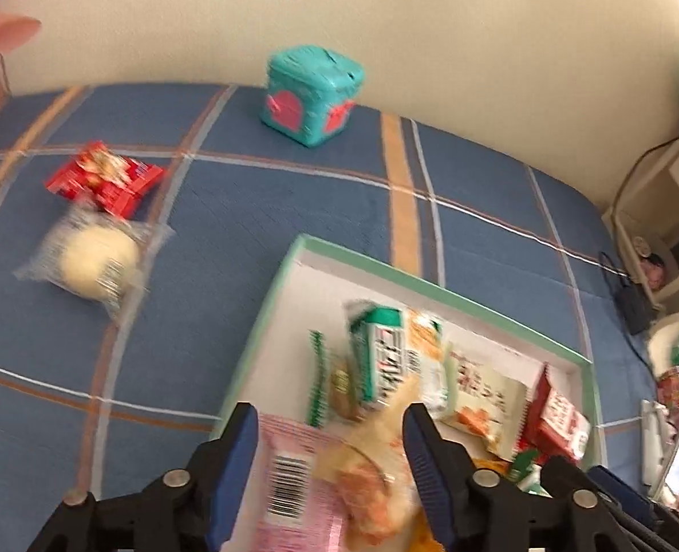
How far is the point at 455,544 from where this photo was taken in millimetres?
56

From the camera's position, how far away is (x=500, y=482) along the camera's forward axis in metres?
0.067

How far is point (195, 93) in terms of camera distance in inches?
14.13

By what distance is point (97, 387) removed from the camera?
0.178 metres

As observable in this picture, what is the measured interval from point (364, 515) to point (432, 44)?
49.3cm

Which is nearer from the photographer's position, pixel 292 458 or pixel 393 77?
pixel 292 458

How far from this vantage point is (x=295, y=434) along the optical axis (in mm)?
177

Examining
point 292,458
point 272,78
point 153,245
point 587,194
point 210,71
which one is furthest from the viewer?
point 587,194

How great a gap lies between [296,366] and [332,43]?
39.3 cm

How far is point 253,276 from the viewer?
24.9 cm

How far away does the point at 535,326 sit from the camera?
11.88 inches

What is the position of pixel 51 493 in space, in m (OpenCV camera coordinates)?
(-0.181, 0.128, 0.130)

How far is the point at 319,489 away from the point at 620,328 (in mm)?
441

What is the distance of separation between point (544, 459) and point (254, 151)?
36.8cm

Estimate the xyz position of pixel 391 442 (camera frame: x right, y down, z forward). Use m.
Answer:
(0.023, 0.072, 0.140)

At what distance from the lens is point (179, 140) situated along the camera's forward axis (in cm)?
30.5

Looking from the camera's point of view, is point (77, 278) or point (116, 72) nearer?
point (77, 278)

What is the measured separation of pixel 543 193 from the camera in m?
0.449

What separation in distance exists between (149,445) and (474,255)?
1.025 ft

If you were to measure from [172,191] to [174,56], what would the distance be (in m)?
0.266

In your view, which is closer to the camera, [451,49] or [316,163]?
[316,163]

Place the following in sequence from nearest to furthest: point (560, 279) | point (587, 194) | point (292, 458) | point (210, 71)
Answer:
point (292, 458) < point (560, 279) < point (210, 71) < point (587, 194)

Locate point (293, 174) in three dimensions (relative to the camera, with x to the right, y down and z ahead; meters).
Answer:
(-0.041, -0.094, 0.314)
